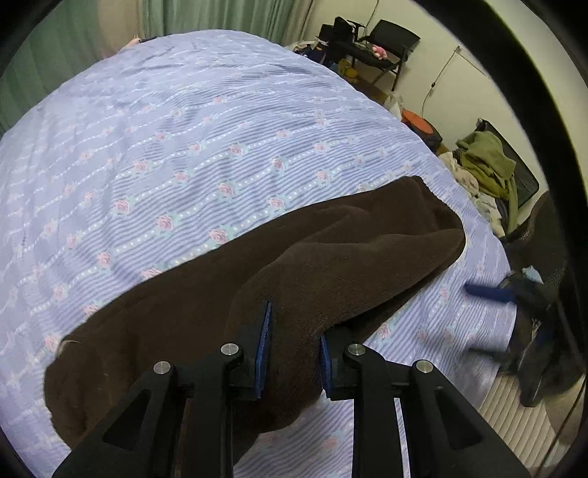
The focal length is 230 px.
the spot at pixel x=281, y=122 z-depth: 14.8in
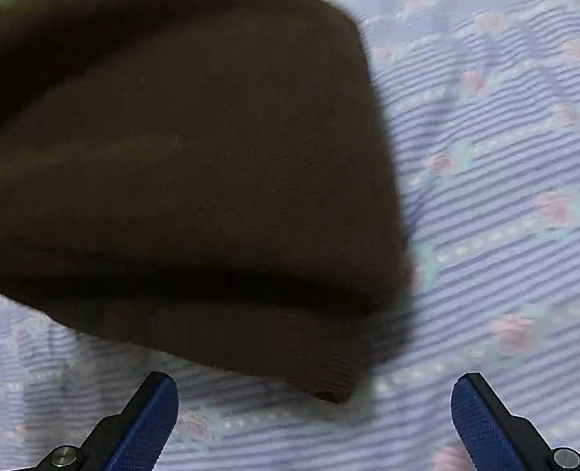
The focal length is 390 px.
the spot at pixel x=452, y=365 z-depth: 6.3in
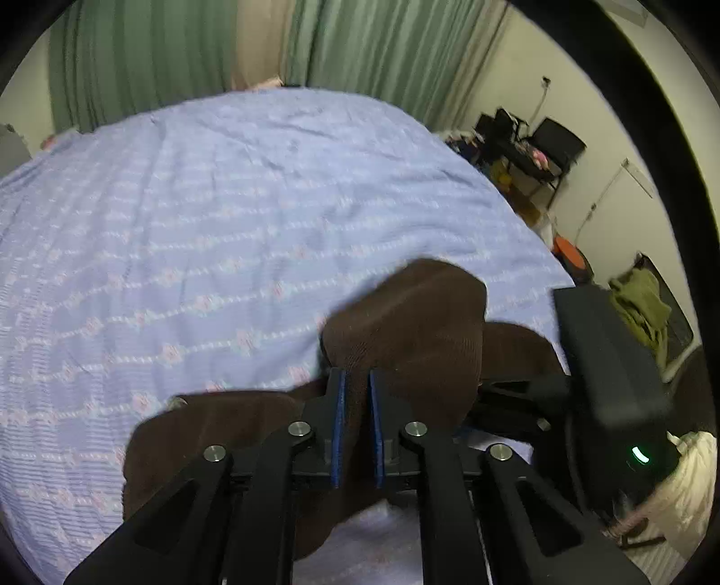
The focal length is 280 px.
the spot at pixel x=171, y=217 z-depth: 13.6in
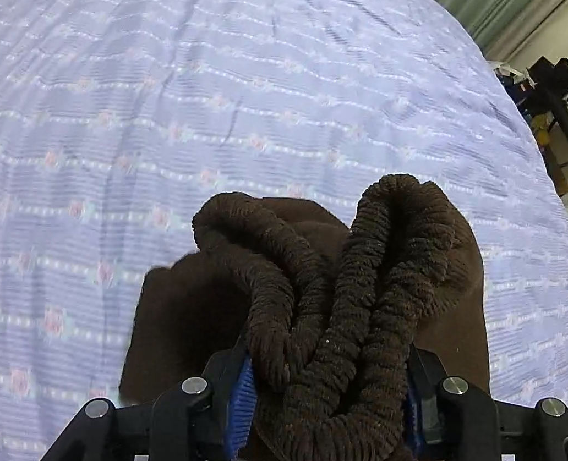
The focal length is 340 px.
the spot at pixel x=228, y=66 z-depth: 16.6in
